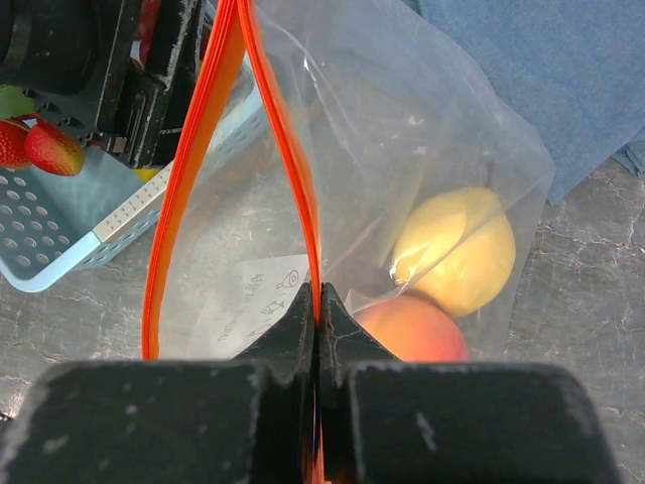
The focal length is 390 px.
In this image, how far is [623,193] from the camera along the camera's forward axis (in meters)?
0.294

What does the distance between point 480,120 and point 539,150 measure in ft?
0.157

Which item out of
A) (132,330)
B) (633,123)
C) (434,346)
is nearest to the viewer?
(434,346)

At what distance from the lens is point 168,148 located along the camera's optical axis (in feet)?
0.802

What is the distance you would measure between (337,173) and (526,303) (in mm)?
177

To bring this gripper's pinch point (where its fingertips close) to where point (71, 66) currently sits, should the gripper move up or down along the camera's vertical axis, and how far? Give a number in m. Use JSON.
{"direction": "up", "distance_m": 0.101}

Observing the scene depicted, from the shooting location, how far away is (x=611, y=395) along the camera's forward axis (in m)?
0.299

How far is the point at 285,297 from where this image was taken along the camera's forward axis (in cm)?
31.3

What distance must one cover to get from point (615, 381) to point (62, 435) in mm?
375

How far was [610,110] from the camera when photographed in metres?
0.274

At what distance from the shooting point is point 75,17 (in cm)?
17.7

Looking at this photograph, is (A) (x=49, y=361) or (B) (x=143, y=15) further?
(A) (x=49, y=361)

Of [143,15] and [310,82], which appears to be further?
[310,82]

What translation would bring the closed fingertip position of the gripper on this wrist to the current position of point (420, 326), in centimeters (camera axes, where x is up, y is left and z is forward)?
(-3.6, -6.5, 10.3)

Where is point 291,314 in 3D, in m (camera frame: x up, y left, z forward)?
(-0.020, 0.009, 0.112)

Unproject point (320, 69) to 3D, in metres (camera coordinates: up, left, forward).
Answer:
(0.136, 0.001, 0.305)

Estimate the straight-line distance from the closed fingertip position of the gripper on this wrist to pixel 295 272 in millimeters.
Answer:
164

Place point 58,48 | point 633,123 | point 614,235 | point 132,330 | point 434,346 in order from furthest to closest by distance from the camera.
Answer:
point 132,330 → point 614,235 → point 633,123 → point 434,346 → point 58,48

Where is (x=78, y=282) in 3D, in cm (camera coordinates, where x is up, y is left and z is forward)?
(-3.4, 20.8, 33.1)

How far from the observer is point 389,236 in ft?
0.995

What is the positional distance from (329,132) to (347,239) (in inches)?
3.32

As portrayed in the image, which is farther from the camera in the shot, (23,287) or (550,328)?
(550,328)

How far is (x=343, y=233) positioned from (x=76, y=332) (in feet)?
0.797

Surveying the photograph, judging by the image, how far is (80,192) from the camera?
324 mm

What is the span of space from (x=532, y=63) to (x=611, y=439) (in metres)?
0.289

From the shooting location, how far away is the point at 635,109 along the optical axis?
27.2cm

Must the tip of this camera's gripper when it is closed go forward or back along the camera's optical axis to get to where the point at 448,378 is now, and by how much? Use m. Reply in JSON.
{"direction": "back", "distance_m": 0.116}
